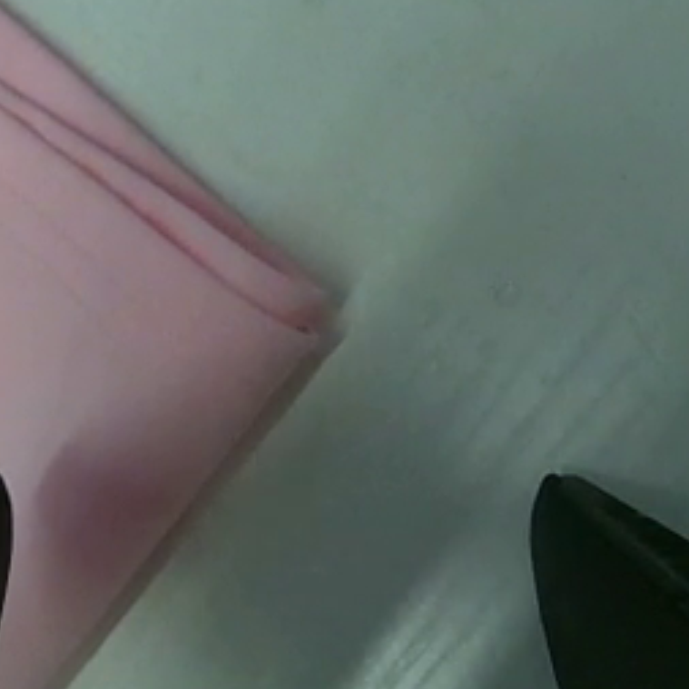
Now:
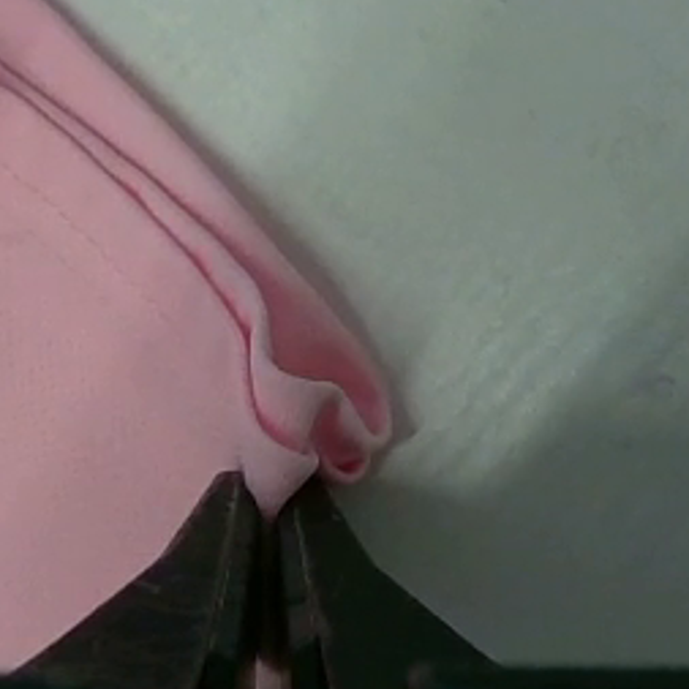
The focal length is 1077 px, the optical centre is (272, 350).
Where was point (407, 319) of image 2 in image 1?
[297, 245]
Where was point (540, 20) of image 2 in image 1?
out of view
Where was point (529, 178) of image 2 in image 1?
[398, 119]
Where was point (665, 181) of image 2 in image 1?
[510, 117]
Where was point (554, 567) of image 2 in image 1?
[426, 450]
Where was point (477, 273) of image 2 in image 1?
[357, 202]
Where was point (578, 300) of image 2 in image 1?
[441, 221]
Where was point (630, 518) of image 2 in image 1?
[488, 403]
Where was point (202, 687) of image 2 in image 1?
on the gripper
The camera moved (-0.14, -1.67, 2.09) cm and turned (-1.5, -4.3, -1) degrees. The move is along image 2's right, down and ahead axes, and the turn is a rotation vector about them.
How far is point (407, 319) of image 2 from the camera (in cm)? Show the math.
Same point in image 1: (297, 245)
Lens distortion: small
Without the rotation = (297, 245) rotated by (1.5, 4.3, 1) degrees = (380, 217)
Shift in y = 217 - 319 = -102 px
Pixels from centre = 217 - 350 = -133 px
Depth = (focal length * move down - pixels from centre * move ahead) / shift = (1077 * (-1.67) - (-133) * 2.09) / (-102) = (-1798.59 - (-277.97)) / (-102) = -1520.62 / (-102) = 14.9 cm
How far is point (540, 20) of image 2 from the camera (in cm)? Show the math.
Same point in image 1: out of view, so can't triangulate
Estimated depth ≈ 14.2 cm
